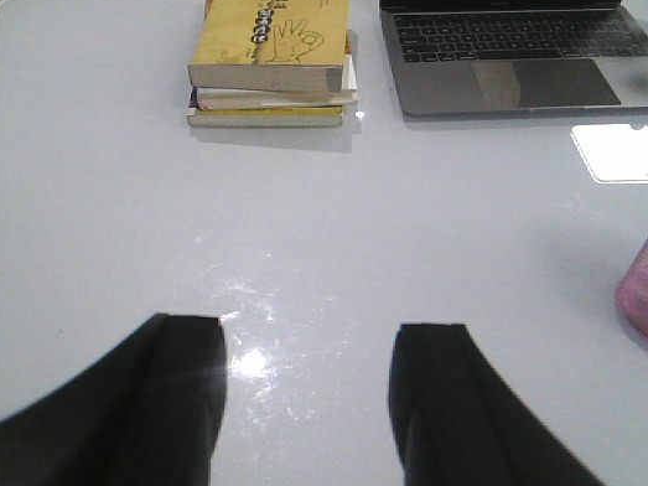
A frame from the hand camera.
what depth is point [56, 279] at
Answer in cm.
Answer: 46.9cm
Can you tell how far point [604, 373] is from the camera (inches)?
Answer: 16.8in
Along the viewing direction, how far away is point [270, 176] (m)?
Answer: 0.552m
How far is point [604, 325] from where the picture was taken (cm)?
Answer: 45.3cm
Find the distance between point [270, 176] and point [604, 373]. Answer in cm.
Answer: 31.0cm
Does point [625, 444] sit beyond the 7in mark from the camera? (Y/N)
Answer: Y
